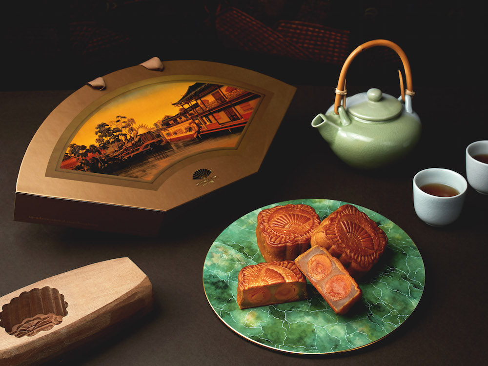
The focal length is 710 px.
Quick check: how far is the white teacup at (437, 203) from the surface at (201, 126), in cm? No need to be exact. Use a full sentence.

distance from the white teacup at (437, 203) to the surface at (201, 126) is roughly 33cm

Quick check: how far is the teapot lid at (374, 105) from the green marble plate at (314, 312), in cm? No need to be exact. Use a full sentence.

distance from the teapot lid at (374, 105) to the green marble plate at (314, 312) is roughly 30cm

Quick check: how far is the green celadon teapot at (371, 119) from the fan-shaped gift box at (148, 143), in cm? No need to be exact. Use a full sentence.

distance from the green celadon teapot at (371, 119) to the fan-shaped gift box at (148, 143) is roughly 30cm

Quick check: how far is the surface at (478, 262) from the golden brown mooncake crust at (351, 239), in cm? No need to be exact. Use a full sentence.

distance from the surface at (478, 262) to the golden brown mooncake crust at (351, 239) is roughly 17cm

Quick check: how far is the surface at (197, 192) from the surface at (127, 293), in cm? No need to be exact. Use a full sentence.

distance from the surface at (197, 192) to the surface at (127, 293) is roughly 17cm

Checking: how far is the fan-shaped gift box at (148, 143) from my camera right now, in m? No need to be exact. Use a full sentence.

Measured from the camera, the fan-shaped gift box at (148, 143) is 0.93m away.

